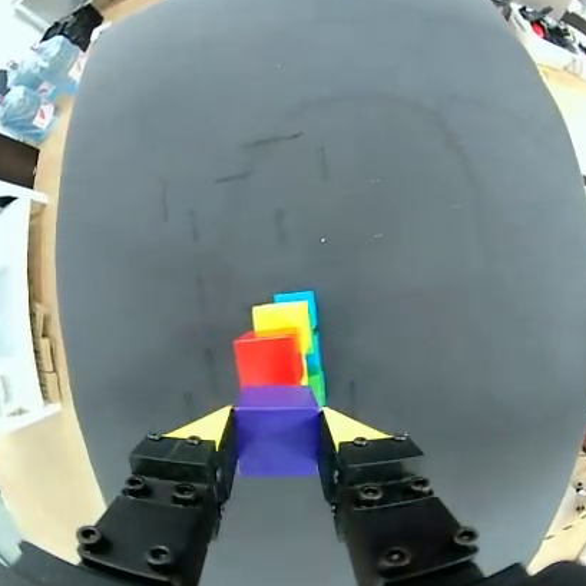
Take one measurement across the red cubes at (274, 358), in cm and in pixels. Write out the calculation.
Real size ≈ 3.5 cm
Edges: (235, 362), (302, 356)
Size in the image = √((302 − 235)² + (362 − 356)²) = 67 px
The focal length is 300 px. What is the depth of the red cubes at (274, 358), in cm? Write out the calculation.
Depth = focal length × real size / size in the image = 300 × 3.5 / 67 = 15.7 cm
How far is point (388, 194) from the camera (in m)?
0.249
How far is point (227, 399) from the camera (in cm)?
28.0
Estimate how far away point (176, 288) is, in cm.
28.7
